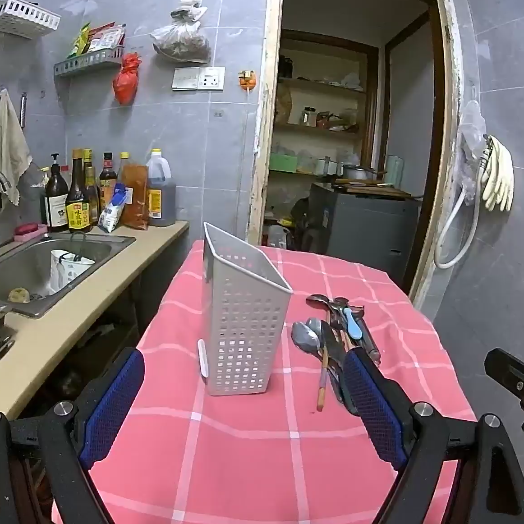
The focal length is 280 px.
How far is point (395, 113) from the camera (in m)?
1.427
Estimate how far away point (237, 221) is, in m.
0.922
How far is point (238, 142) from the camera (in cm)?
81.4
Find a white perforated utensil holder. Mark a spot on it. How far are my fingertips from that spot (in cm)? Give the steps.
Where the fingertips would meet: pixel (240, 348), depth ≈ 13.1 cm
White perforated utensil holder: pixel (245, 294), depth ≈ 23.8 cm
Ahead = object depth - fingertip depth = 23.8 - 13.1 = 10.7 cm
Right of the fingertips ≈ 0.4 cm
Down from the fingertips ≈ -1.9 cm
Straight-line distance = √(ahead² + right² + down²) = √(10.7² + 0.4² + (-1.9)²) = 10.9 cm
